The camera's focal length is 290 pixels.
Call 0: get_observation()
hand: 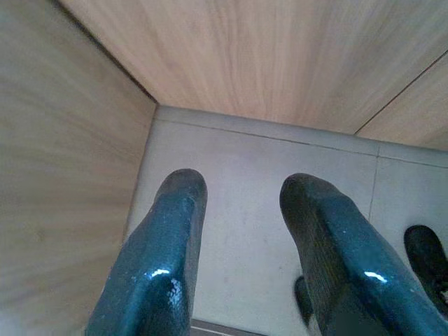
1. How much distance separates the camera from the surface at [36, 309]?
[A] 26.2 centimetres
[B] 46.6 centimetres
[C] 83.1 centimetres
B
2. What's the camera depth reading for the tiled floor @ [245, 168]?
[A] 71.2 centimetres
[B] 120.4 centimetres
A
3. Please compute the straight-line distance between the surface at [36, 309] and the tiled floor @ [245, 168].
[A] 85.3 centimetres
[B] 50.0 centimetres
B
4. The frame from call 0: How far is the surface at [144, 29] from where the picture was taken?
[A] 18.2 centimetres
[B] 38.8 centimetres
B
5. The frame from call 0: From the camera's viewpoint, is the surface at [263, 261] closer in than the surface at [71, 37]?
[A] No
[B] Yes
A
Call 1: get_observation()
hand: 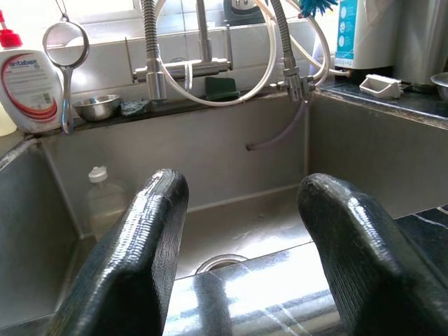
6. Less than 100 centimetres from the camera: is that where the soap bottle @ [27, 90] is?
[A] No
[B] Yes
B
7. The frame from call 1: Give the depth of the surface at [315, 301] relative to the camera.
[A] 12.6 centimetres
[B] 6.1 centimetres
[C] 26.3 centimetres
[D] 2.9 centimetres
A
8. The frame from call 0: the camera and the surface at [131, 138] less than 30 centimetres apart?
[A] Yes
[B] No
B
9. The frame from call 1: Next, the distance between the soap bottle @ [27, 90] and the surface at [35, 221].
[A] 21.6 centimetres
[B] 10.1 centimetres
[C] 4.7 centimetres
A
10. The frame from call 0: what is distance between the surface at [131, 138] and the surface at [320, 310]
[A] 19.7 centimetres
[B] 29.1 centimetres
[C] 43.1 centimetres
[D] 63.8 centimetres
D
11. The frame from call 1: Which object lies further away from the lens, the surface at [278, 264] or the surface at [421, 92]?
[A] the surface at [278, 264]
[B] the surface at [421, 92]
B
